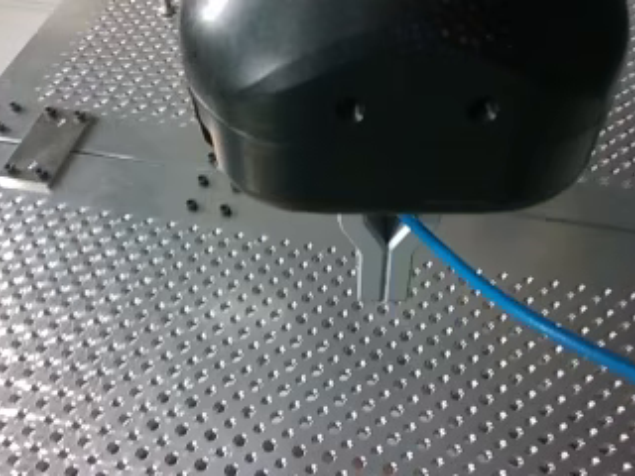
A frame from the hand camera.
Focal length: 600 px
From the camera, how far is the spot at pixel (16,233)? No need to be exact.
Around 52 cm.
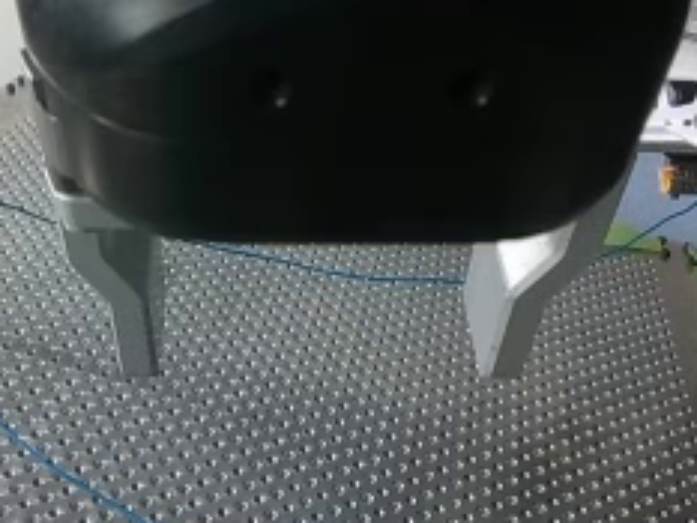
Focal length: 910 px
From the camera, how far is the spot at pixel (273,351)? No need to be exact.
Around 74 cm.
